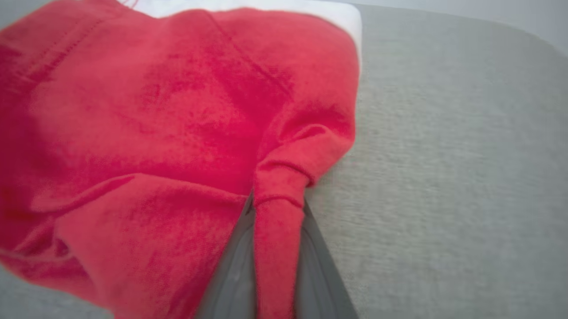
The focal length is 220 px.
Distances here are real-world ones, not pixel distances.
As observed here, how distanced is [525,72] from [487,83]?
46 mm

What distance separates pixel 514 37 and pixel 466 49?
0.075 m

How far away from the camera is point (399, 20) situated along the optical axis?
177 mm

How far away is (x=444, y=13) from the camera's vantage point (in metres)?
0.194

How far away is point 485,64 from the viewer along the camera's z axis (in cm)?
15.1

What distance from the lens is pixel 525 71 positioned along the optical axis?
0.501 feet

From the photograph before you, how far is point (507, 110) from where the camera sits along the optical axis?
127 mm

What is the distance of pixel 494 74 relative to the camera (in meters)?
0.146

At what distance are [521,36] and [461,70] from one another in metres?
0.116

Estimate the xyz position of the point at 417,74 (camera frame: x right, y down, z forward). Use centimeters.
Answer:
(8.8, -5.4, 14.0)

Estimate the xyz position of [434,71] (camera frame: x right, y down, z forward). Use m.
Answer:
(0.102, -0.058, 0.143)

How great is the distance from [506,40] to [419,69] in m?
0.116

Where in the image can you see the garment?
(155,110)

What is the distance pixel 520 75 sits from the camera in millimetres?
148

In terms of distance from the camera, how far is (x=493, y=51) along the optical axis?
0.162 meters
